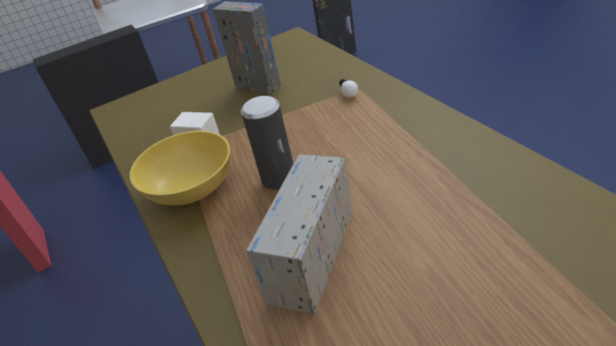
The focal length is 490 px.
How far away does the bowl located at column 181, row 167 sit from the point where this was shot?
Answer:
78 cm
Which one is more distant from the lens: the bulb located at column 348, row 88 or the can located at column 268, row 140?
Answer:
The bulb
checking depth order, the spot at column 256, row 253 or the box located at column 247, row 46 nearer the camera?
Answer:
The spot at column 256, row 253
